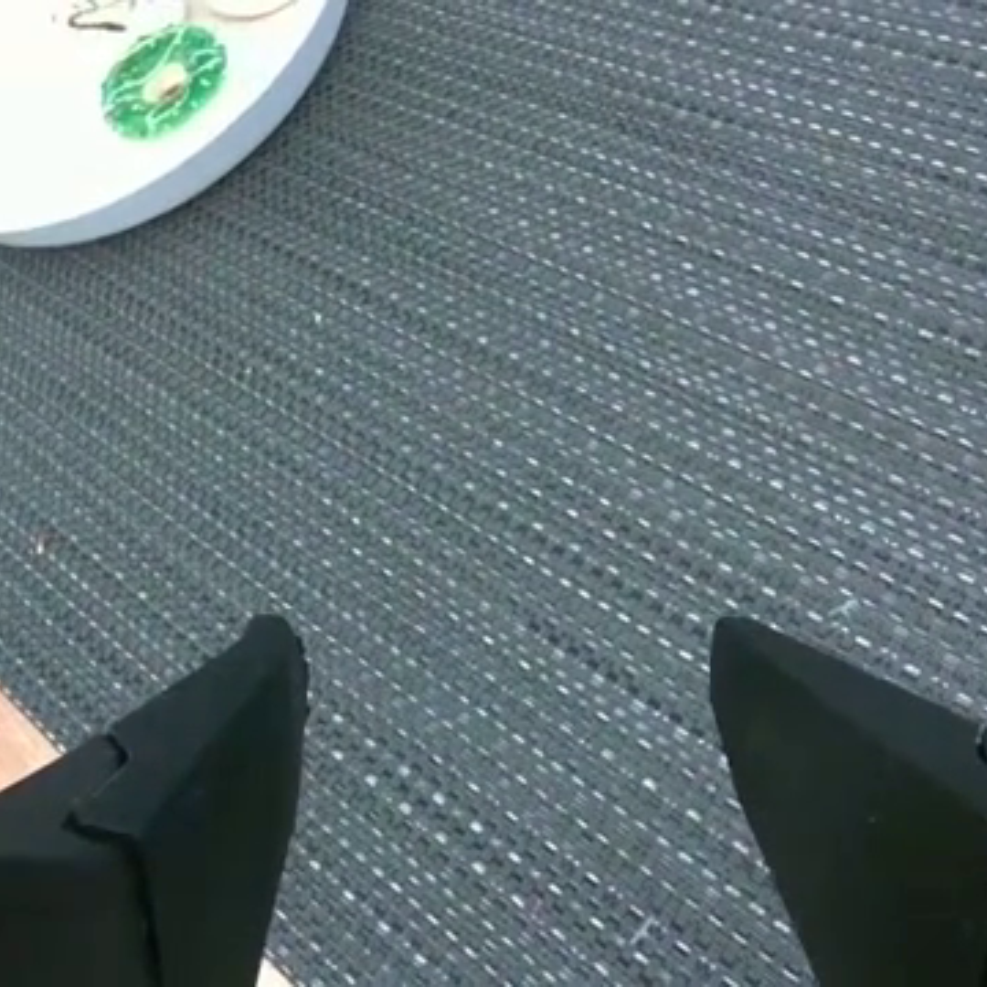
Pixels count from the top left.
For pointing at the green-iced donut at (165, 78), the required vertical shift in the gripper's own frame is up.
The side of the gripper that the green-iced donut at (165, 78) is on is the left.
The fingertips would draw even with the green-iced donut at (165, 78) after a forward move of 21.9 centimeters.
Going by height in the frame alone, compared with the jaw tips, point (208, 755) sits lower.
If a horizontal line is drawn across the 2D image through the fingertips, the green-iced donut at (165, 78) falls above it.
